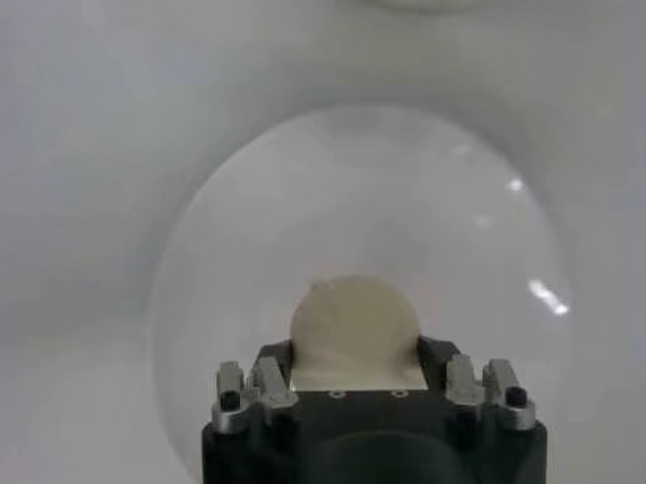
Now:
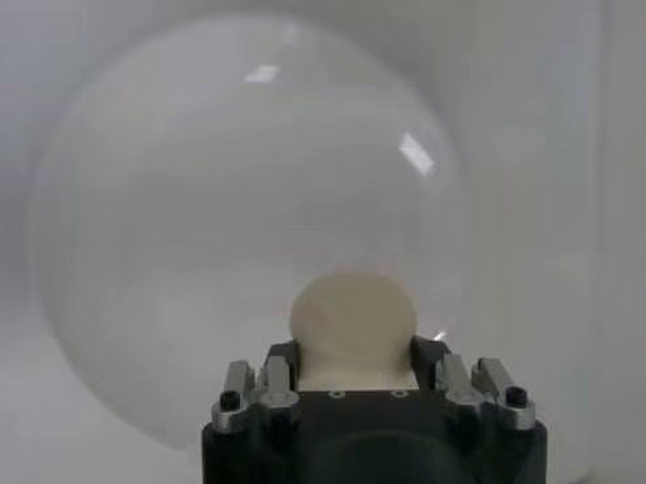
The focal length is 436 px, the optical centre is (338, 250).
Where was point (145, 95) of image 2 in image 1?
[265, 180]
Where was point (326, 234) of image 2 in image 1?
[423, 317]
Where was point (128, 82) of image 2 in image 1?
[251, 169]
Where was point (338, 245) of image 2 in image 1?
[434, 330]
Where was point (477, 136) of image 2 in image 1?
[575, 219]
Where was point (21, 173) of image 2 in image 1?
[139, 251]
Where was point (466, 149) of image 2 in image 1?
[563, 233]
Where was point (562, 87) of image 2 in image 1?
out of view
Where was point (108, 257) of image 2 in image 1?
[215, 338]
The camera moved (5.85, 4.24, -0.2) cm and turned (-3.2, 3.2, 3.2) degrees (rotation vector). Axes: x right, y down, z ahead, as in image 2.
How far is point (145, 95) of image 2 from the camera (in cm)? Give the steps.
Same point in image 1: (265, 180)
Lens distortion: small
Corrected for the turn = (265, 180) rotated by (3.2, -3.2, -3.2) degrees = (234, 159)
Shift in x = 234 - 145 = 89 px
Pixels from centre = 234 - 338 = -104 px
Depth = (focal length * move right - pixels from centre * move ahead) / shift = (436 * 5.85 - (-104) * (-0.2)) / 89 = (2550.6 - 20.8) / 89 = 2529.8 / 89 = 28.4 cm
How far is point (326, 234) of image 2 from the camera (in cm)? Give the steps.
Same point in image 1: (423, 317)
Lens distortion: small
Corrected for the turn = (423, 317) rotated by (3.2, -3.2, -3.2) degrees = (400, 288)
Shift in x = 400 - 326 = 74 px
Pixels from centre = 400 - 338 = 62 px
Depth = (focal length * move right - pixels from centre * move ahead) / shift = (436 * 5.85 - 62 * (-0.2)) / 74 = (2550.6 - (-12.4)) / 74 = 2563 / 74 = 34.6 cm
